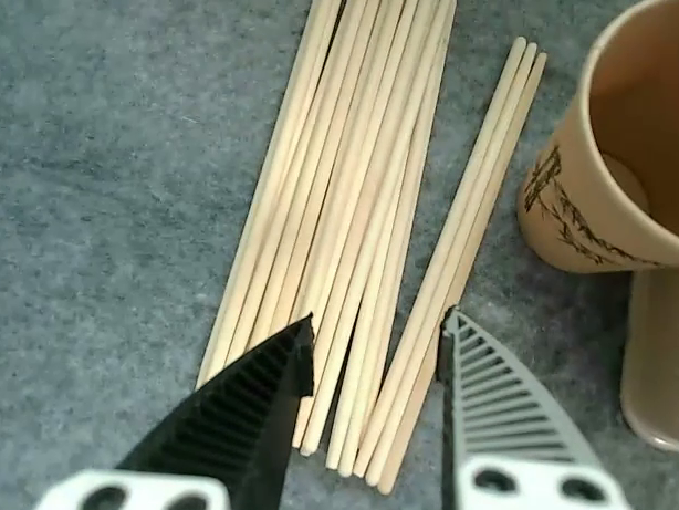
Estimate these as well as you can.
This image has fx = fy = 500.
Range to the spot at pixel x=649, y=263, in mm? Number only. 141
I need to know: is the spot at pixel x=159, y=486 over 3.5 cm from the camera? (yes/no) yes
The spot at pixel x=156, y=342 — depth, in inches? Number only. 7.5
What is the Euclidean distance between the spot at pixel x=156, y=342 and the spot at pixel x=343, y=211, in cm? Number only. 8.7
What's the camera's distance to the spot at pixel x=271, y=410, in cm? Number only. 10.0
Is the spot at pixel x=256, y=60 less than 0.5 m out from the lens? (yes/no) yes
